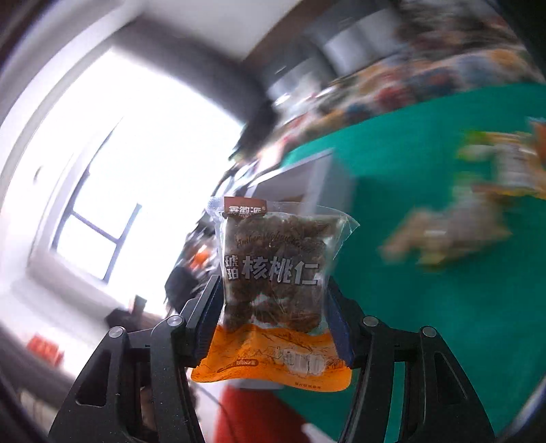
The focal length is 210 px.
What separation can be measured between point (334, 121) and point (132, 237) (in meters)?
2.063

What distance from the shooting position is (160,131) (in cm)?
169.4

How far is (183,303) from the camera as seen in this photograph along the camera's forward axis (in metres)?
0.803

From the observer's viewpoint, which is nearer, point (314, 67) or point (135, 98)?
point (314, 67)

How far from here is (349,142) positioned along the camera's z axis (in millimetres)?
517

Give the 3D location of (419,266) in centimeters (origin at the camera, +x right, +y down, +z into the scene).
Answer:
(21.1, 5.7, 23.6)

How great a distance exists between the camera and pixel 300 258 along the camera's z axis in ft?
0.387

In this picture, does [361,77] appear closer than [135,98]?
Yes

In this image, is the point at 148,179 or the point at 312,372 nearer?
the point at 312,372

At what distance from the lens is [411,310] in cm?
21.5

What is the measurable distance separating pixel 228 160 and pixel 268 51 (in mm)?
1065

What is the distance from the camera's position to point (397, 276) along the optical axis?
10.16 inches

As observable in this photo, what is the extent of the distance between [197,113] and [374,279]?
79.34 inches

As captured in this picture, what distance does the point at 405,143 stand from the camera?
349 mm

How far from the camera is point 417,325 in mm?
196

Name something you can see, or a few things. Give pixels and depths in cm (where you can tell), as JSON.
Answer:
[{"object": "orange bottom band", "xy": [261, 356]}, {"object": "bright window", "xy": [119, 187]}, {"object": "green-covered tabletop", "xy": [427, 307], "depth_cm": 19.9}]

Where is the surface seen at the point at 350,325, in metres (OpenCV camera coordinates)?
(0.035, 0.043, 0.078)

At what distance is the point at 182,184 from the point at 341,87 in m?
1.644
